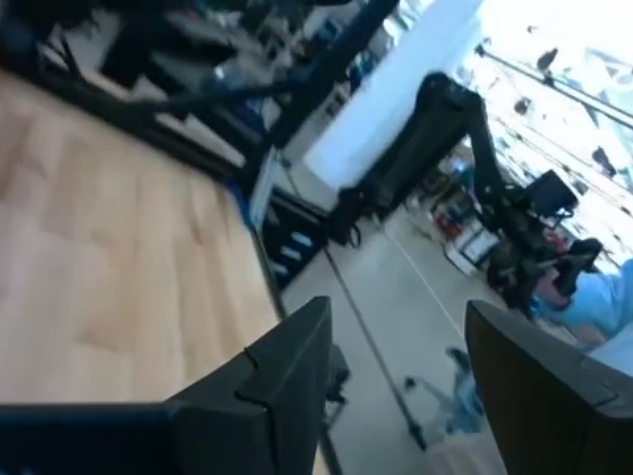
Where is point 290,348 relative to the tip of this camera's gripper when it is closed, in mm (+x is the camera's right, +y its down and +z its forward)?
(-26, 0, -31)

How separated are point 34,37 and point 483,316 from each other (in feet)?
2.26

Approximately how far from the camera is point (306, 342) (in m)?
0.08

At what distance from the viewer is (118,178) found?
544mm

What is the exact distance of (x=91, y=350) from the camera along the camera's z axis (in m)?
0.34

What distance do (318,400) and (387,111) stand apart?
3.09 m

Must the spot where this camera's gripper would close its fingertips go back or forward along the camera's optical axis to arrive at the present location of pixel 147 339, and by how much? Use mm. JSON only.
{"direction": "forward", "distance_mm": 280}

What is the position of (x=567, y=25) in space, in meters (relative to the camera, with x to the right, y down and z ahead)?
(2.203, -1.863, 3.526)

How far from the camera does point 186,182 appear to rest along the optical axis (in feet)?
2.16

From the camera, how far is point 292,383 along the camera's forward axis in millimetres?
69

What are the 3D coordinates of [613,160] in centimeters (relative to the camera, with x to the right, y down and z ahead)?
(260.1, -67.8, 347.2)

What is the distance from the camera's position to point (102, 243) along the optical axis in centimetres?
44.0

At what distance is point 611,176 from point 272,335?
4.32 meters

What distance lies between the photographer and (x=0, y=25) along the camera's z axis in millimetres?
566

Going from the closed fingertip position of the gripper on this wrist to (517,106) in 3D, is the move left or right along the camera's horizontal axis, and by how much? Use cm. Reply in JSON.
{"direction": "right", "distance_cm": 188.6}

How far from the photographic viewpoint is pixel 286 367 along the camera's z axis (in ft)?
0.23

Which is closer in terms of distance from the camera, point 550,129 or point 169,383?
point 169,383

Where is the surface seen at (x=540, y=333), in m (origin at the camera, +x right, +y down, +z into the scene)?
(0.044, 0.019, 0.080)

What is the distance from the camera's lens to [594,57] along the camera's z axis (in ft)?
11.44

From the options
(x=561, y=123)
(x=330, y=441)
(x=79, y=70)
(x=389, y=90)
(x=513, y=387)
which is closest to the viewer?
(x=513, y=387)

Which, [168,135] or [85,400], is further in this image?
[168,135]

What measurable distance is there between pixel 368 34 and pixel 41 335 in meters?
0.59

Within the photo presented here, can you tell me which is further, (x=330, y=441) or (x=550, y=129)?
(x=550, y=129)

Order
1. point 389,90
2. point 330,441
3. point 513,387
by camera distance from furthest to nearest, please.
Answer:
point 389,90, point 330,441, point 513,387

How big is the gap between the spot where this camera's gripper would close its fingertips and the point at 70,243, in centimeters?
39.2

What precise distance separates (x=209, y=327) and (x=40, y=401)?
0.17 m

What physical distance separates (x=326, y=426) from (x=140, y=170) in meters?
0.40
